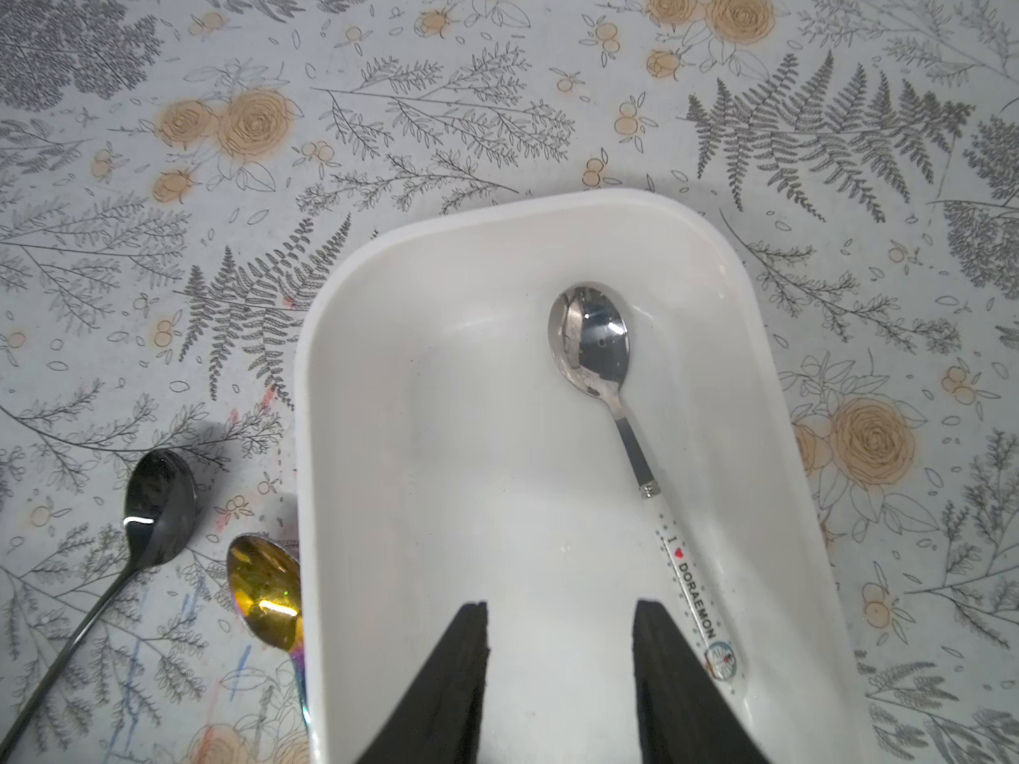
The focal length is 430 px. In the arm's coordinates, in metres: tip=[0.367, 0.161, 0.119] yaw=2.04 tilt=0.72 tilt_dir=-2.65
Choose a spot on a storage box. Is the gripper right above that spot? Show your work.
Storage box: at (459, 423)
Going straight down, the gripper lands at: (568, 565)
Gap right in the picture ≈ -0.052 m
Gap up in the picture ≈ 0.060 m
Picture right, in the arm's axes = (cos(yaw), sin(yaw)) = (cos(2.04), sin(2.04)) = (-0.452, 0.892)
Picture up, in the arm's axes = (-sin(yaw), cos(yaw)) = (-0.892, -0.452)
Move = gap right × picture right + gap up × picture up = -0.052 × (-0.452, 0.892) + 0.060 × (-0.892, -0.452) = (-0.030, -0.074) m
Goal = tip + move = (0.367, 0.161) + (-0.030, -0.074) = (0.337, 0.087) m
Length of the move = √((-0.030)² + (-0.074)²) = 0.080 m
Lined up (within 0.02 m)? 0.080 ≥ 0.02, so no
